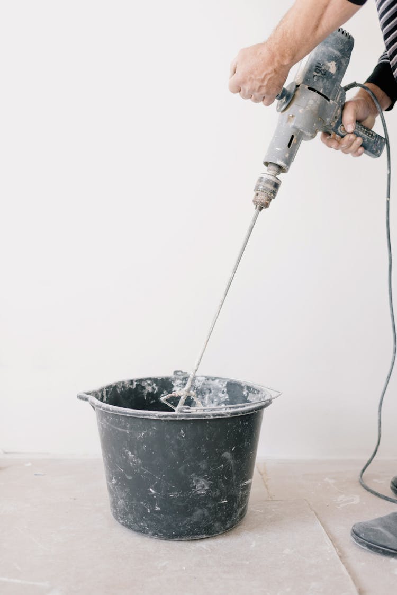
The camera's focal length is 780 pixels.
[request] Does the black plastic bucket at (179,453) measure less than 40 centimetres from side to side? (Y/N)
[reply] Y
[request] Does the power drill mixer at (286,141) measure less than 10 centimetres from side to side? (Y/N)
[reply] N
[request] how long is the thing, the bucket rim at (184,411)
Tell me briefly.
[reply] Estimated 36 centimetres.
